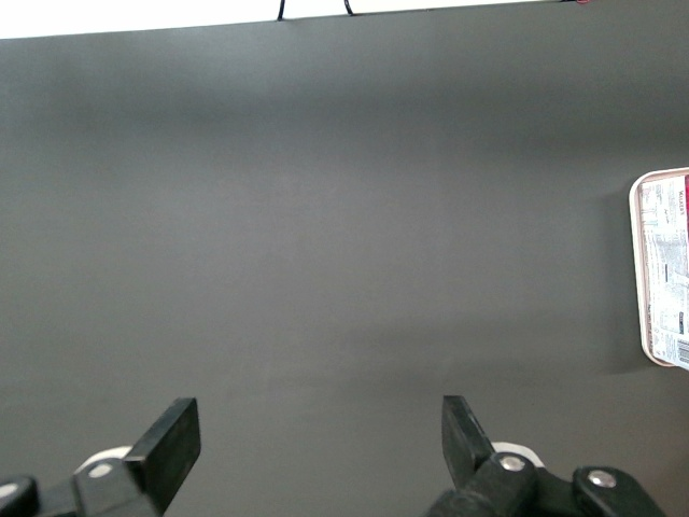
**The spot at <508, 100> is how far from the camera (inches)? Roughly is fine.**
22

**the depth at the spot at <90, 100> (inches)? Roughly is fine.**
22

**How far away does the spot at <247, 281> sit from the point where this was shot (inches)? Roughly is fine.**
23

